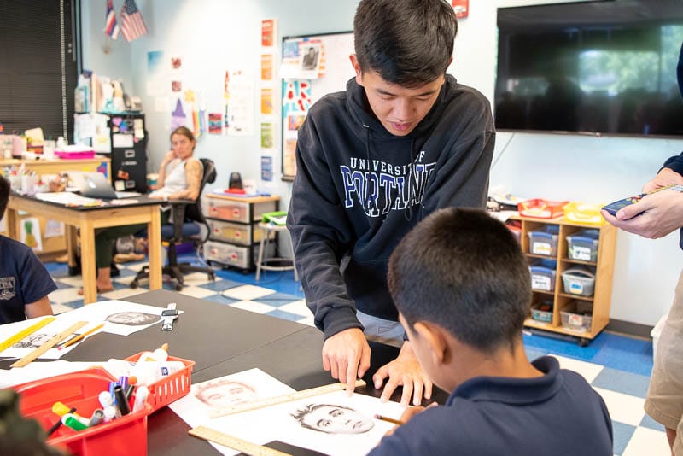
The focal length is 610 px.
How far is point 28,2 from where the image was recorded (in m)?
6.07

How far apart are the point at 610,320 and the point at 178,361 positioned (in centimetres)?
327

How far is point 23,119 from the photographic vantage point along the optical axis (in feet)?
19.9

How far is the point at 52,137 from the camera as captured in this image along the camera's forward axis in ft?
20.6

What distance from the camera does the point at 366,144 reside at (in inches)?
57.4

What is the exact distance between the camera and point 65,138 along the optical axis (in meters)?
6.36

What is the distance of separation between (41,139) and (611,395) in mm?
5395

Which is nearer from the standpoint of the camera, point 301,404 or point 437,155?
point 301,404

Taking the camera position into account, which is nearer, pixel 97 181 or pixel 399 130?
pixel 399 130

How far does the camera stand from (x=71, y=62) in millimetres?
6395

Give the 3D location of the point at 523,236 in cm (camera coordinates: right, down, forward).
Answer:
(108, 5, 365)

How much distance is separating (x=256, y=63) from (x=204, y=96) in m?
0.75

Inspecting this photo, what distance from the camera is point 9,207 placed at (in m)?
4.68

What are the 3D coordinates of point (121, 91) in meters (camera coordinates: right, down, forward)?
(-2.28, -1.41, 6.35)

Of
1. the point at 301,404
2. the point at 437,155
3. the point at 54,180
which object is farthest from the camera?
the point at 54,180

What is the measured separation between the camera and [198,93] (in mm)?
5914

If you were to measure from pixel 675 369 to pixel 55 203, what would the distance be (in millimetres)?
3614

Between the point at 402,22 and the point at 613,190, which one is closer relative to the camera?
the point at 402,22

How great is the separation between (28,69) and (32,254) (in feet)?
16.0

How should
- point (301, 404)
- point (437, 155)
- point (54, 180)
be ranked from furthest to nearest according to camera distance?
point (54, 180), point (437, 155), point (301, 404)

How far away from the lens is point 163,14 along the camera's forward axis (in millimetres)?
6152

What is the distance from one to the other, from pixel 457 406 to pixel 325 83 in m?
4.37

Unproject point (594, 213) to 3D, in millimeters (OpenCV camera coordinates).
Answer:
(1437, -85, 3484)
